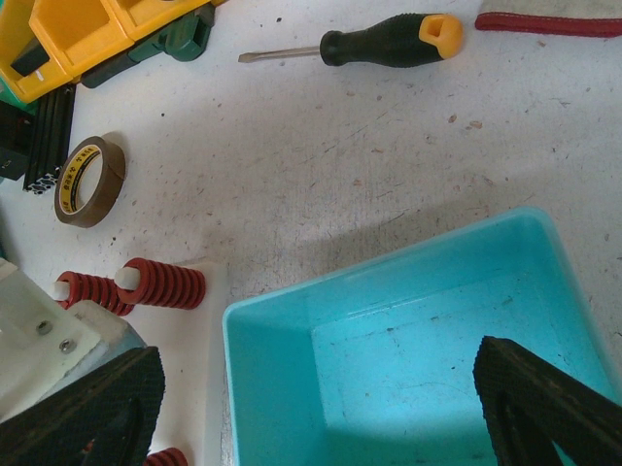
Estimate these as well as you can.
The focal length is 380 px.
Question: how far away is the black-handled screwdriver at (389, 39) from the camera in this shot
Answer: Around 23.5 centimeters.

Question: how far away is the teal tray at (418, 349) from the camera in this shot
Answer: Around 20.0 centimeters.

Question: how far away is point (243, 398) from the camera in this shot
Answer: Around 17.3 centimeters.

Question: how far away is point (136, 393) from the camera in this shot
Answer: Around 8.3 centimeters.

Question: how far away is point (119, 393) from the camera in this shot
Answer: Around 7.6 centimeters.

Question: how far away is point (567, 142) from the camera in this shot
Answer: Around 19.0 centimeters.

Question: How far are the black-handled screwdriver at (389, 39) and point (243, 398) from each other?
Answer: Around 22.2 centimeters.

